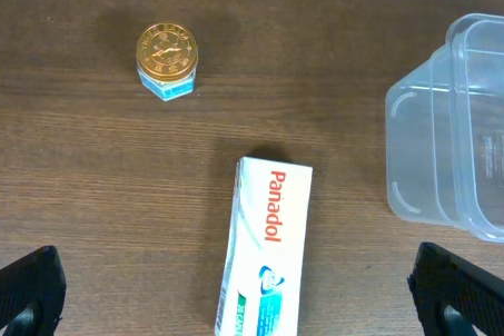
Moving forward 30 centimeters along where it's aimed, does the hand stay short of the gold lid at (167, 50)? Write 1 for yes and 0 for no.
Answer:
0
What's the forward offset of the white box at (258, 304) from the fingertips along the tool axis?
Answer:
Approx. 8.9 centimeters.
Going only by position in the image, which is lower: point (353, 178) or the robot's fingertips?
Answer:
In the image, the robot's fingertips appear lower than point (353, 178).
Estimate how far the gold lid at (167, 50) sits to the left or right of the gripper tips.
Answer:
4.8 centimeters to the left, roughly.
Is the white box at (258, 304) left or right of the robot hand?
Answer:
Right, no doubt.
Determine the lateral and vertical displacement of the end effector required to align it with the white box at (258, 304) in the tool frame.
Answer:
Move 1.1 centimeters to the right and 12.5 centimeters down.
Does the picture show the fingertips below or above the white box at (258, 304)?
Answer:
In the picture, the fingertips are above the white box at (258, 304).
